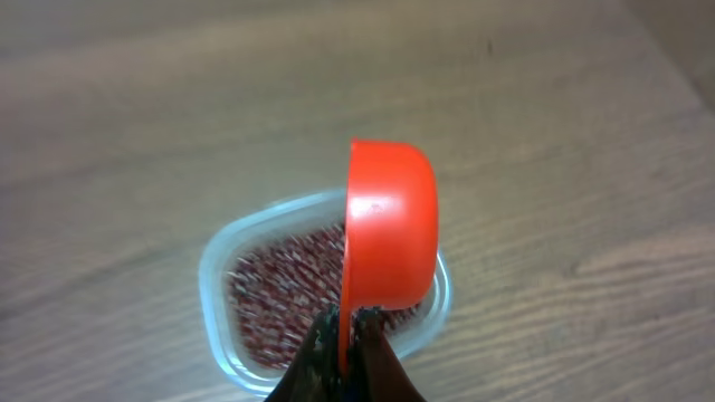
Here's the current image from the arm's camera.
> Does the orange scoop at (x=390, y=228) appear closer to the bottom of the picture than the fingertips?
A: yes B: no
B
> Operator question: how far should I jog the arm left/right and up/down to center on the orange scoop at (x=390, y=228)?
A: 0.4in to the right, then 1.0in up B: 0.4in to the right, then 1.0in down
A
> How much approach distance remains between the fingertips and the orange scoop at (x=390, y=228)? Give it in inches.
0.4in.
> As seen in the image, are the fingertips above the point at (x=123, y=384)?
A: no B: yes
B
